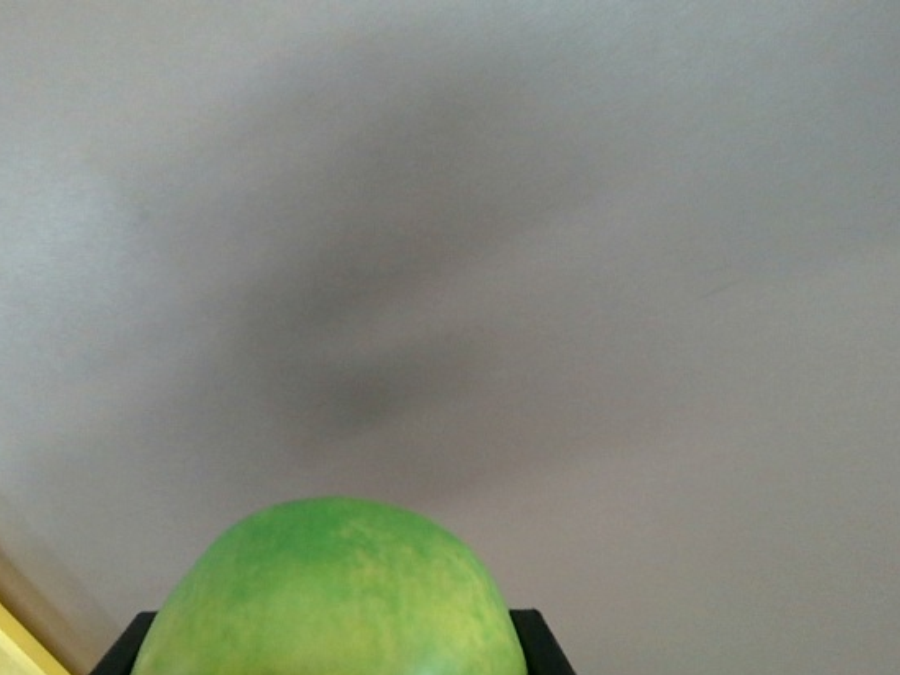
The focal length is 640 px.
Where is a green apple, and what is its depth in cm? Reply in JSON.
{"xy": [336, 646], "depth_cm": 10.5}
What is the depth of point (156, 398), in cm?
37.8
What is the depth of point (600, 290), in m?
0.31
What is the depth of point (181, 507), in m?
0.42
